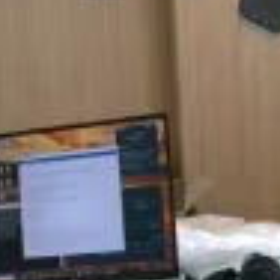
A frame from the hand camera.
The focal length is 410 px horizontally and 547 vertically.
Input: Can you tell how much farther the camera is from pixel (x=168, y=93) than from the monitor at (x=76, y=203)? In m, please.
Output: 1.69
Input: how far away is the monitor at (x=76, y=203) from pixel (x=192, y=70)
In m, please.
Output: 1.58
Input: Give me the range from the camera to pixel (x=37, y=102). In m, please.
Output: 2.64
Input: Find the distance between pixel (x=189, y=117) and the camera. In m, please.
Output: 2.51
